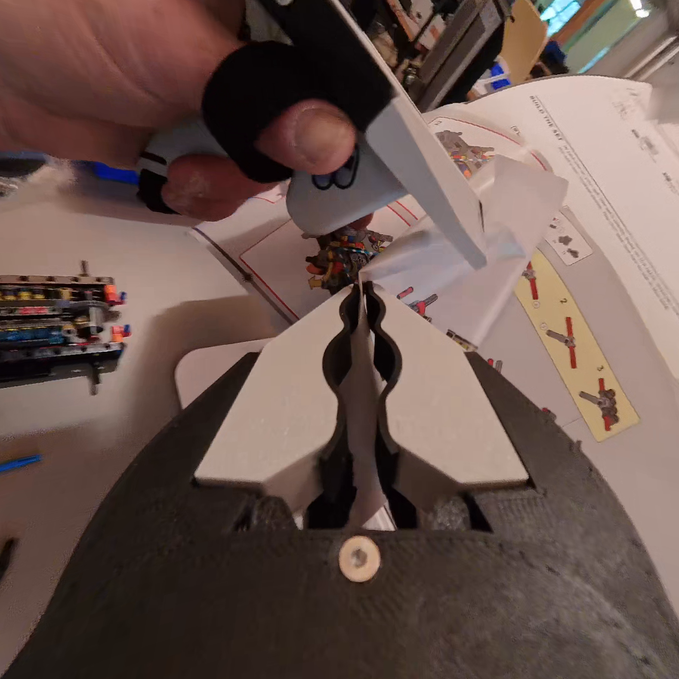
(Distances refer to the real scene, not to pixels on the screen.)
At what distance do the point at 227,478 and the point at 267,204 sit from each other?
0.192m

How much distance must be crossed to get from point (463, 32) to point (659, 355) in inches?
22.73

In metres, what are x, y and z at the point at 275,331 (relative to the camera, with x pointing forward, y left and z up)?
(0.437, 0.077, 0.014)

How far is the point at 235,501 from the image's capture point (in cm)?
6.4

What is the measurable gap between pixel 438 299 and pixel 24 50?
16.6cm

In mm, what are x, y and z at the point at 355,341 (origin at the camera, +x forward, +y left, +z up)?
(137, -7, 0)

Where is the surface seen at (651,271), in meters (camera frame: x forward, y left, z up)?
(0.221, -0.215, 0.048)

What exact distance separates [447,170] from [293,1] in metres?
0.062

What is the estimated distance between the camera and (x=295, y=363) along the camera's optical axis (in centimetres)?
9.2

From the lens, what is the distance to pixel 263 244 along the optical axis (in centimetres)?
20.7

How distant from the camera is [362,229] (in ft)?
0.634

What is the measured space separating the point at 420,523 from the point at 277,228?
0.177 meters

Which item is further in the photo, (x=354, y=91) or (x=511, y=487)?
(x=354, y=91)

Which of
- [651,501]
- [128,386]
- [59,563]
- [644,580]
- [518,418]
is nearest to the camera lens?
[644,580]

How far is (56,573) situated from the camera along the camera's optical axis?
0.264 metres

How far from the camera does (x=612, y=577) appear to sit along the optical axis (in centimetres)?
5.1

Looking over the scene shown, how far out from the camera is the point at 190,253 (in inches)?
16.36

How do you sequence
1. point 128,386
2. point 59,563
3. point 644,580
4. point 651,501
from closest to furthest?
point 644,580
point 651,501
point 59,563
point 128,386

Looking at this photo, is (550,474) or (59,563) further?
(59,563)

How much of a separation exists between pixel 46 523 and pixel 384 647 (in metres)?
0.323

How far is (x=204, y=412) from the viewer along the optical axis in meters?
0.080

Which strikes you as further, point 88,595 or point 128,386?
point 128,386

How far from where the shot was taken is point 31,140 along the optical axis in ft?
0.418
